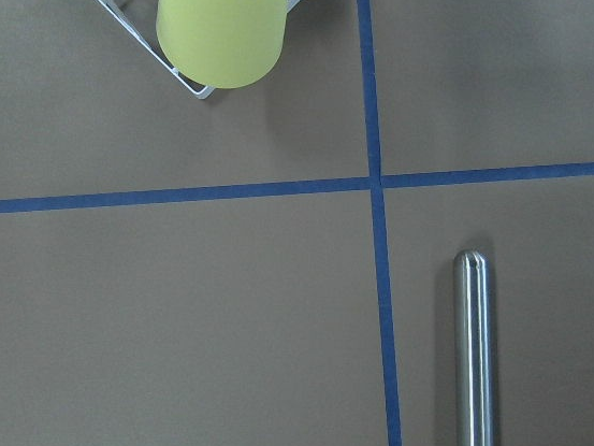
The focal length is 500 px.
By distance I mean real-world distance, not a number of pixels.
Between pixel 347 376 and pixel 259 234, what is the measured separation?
0.125m

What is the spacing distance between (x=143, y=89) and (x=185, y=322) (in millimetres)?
180

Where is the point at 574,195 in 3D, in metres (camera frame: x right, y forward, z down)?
(0.211, 0.375, -0.021)

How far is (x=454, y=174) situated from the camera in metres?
0.377

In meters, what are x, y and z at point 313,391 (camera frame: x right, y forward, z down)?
(0.012, 0.375, 0.126)

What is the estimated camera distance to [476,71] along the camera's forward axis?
37.8cm

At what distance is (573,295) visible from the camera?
1.225 ft

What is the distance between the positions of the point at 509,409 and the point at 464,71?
258 mm

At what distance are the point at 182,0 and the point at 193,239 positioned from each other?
0.185 metres

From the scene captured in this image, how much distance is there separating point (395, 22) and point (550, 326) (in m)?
0.259

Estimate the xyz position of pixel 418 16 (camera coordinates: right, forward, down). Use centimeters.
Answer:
(9.3, 38.0, -15.9)

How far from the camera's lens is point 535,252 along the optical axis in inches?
14.75

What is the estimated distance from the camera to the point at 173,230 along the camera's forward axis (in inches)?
14.95

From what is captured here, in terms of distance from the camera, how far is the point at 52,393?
37.9 cm

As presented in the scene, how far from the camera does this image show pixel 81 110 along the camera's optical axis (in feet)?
1.256

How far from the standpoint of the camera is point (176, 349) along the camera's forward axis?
0.378m

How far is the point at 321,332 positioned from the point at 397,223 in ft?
0.330

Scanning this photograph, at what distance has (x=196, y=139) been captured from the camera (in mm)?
381
